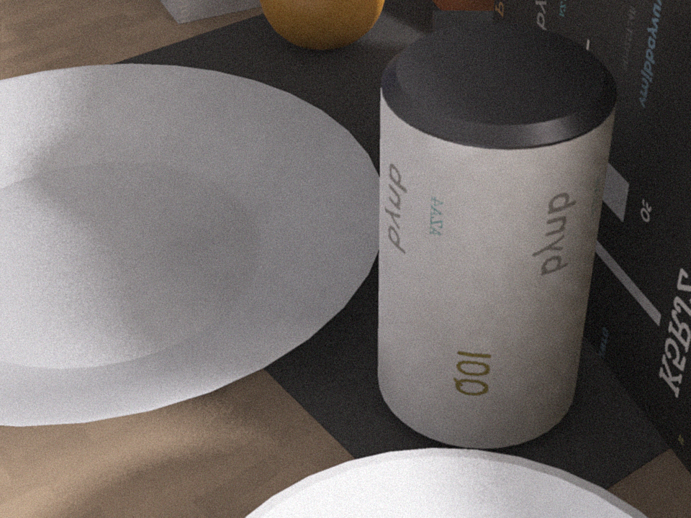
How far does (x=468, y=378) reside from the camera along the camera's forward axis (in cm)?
37.3

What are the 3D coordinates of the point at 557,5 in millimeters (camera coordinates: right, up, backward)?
(70, 83, -404)

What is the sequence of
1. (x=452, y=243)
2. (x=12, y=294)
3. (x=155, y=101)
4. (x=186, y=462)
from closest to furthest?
1. (x=452, y=243)
2. (x=186, y=462)
3. (x=12, y=294)
4. (x=155, y=101)

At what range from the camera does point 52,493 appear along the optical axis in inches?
15.15

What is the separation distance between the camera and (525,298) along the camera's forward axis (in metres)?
0.354

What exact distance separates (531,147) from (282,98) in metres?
0.221

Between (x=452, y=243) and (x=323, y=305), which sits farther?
(x=323, y=305)

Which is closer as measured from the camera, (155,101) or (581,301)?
(581,301)

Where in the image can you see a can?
[488,229]

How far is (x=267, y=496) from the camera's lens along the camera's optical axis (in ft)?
1.257

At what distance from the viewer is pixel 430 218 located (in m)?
0.343

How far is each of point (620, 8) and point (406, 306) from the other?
109 mm

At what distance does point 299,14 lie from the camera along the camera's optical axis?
0.577m

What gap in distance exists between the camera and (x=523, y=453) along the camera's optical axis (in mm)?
395

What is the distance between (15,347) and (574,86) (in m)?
0.216

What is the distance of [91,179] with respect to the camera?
51.4 centimetres

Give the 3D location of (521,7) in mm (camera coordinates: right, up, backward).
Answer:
(61, 88, -430)
